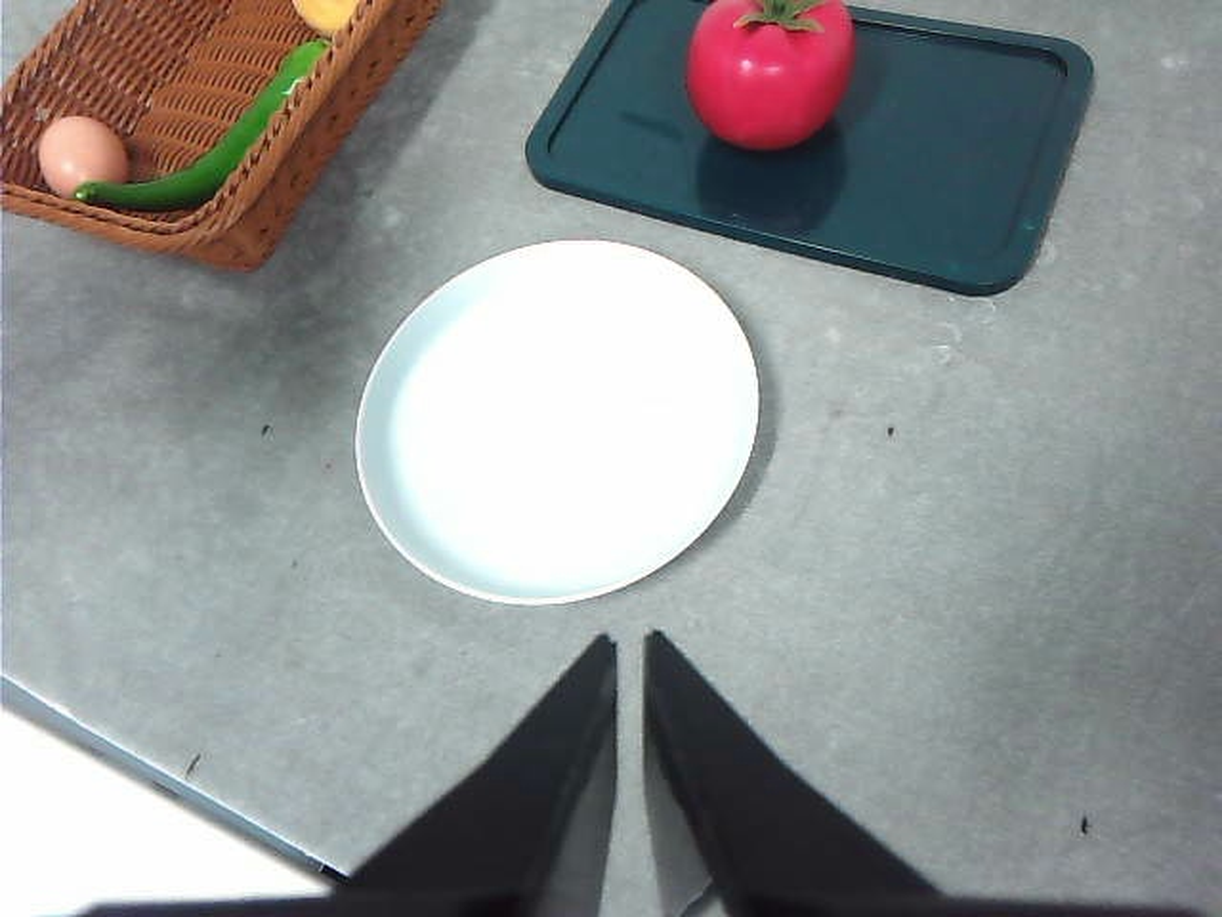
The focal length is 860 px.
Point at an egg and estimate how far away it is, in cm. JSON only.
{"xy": [81, 157], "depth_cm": 46.8}
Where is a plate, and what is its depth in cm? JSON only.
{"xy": [558, 421], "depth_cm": 40.4}
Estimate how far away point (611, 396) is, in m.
0.405
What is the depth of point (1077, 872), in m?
0.299
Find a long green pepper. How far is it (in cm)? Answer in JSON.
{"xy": [212, 161], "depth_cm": 46.8}
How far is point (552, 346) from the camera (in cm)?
42.2
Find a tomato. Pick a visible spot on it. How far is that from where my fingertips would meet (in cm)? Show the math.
Where the fingertips would meet: pixel (633, 662), depth: about 12.3 cm
Tomato: pixel (770, 69), depth: about 39.3 cm
Ahead = object depth - fingertip depth = 39.3 - 12.3 = 27.0 cm
Right of the fingertips: about 6.5 cm
Down from the fingertips: about -20.5 cm
Total distance = sqrt(ahead^2 + right^2 + down^2) = sqrt(27.0^2 + 6.5^2 + (-20.5)^2) = 34.5 cm
